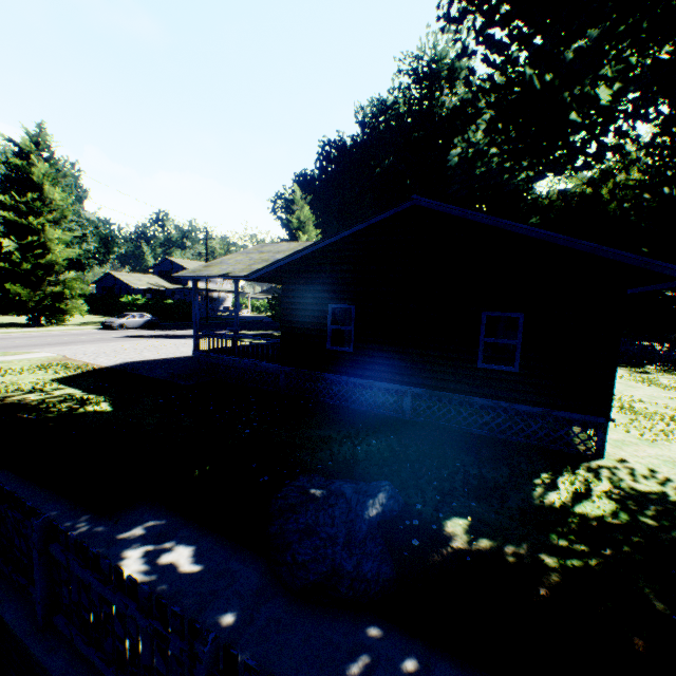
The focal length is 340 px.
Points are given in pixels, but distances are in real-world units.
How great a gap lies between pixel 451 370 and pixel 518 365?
1.76 metres

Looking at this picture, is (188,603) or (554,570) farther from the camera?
(188,603)

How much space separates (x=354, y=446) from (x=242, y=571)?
12.2 ft

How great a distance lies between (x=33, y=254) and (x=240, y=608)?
37826mm

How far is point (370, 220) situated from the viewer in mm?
10352

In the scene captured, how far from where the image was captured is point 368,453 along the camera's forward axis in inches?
323

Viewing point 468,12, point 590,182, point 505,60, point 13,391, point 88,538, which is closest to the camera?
point 88,538

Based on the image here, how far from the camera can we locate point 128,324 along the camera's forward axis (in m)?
32.4

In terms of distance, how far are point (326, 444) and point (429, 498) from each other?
9.99 feet

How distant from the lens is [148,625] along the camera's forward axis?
2682 mm

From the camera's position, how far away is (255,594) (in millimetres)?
5367

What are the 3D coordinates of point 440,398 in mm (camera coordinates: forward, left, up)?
(10359, -3156, -1861)

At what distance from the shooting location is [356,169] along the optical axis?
4444cm

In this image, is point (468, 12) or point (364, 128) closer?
point (468, 12)

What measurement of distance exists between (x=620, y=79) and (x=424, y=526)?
44.2 ft

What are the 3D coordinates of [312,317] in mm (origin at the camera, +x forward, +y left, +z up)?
(12250, 938, 746)

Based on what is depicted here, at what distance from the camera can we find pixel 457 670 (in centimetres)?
438

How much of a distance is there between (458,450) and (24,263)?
3860cm

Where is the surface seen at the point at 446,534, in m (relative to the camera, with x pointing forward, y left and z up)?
(5.48, -1.76, -3.19)

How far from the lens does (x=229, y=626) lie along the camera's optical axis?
15.8 ft

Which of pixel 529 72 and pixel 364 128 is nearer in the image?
pixel 529 72

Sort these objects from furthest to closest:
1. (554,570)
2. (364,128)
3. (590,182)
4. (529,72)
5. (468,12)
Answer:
(364,128)
(590,182)
(529,72)
(468,12)
(554,570)

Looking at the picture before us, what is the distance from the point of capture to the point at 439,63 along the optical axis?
4475 centimetres
